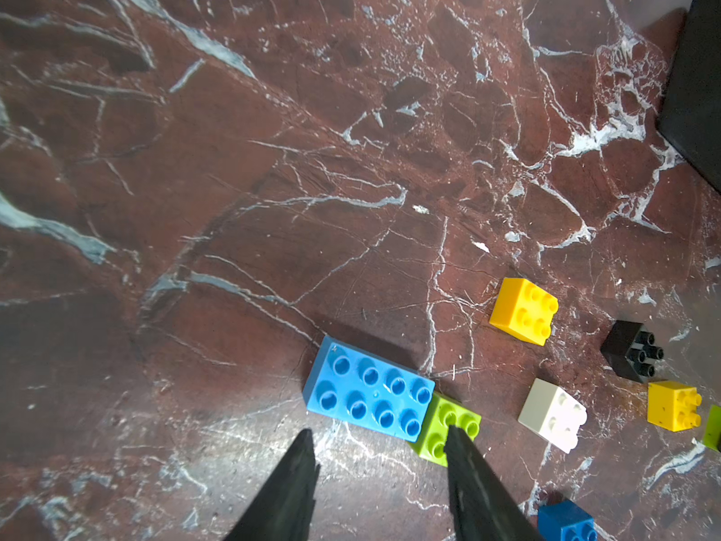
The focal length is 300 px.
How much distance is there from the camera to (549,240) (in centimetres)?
21.6

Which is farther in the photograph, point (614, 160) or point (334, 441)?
point (614, 160)

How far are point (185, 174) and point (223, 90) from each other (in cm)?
4.4

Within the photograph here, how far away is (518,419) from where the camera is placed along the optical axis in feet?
0.677

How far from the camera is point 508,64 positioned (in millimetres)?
206

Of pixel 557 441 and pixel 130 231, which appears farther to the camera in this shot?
pixel 557 441

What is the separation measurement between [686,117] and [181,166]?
372mm

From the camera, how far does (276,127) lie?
6.31 inches

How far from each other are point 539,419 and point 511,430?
0.021 metres

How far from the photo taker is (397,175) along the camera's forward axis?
180mm

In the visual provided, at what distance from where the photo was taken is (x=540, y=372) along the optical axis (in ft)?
0.699

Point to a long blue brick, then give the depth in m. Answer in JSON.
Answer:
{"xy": [367, 396], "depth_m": 0.153}

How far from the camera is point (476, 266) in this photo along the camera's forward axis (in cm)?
19.7

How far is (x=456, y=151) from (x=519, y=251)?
0.079 metres

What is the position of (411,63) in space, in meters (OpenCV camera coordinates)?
(0.032, -0.119, 0.183)

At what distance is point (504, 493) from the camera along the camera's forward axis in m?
0.066

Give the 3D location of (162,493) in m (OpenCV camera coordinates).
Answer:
(-0.090, 0.096, 0.145)

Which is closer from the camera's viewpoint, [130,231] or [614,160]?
[130,231]
